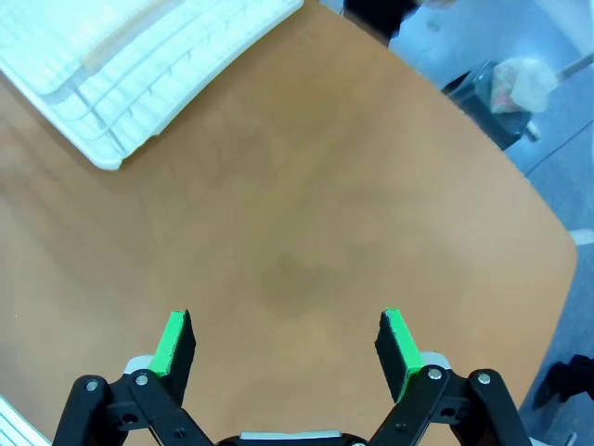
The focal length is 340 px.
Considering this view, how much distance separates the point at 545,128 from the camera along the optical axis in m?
1.32

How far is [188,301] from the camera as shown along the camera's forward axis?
0.29m

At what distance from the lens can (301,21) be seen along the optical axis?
343mm

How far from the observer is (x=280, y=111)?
325 millimetres

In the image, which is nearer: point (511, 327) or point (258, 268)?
point (258, 268)

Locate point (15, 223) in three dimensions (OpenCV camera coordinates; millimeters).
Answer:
(-292, -6, 259)

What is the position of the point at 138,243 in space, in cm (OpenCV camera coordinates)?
(-14.6, 1.3, 28.5)

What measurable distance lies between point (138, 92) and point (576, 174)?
1.97 m

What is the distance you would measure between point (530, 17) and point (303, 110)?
7.772 feet

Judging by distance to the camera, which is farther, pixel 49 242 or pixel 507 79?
pixel 507 79

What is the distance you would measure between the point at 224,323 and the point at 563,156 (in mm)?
1845

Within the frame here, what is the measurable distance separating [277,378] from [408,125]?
0.982ft

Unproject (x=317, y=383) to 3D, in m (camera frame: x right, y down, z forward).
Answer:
(0.019, 0.148, 0.301)

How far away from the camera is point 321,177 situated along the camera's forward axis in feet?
1.06

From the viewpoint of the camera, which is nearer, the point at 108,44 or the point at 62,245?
the point at 62,245

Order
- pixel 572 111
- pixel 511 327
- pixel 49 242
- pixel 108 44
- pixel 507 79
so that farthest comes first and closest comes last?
pixel 572 111 > pixel 507 79 > pixel 511 327 > pixel 108 44 > pixel 49 242

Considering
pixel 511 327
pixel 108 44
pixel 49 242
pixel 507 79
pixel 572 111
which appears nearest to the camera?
pixel 49 242

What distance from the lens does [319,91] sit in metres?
0.34

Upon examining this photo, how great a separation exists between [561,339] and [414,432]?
5.532ft

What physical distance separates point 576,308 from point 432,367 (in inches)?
69.31

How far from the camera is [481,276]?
348 millimetres

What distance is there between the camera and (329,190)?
1.065 feet

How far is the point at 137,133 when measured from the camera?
0.951 ft
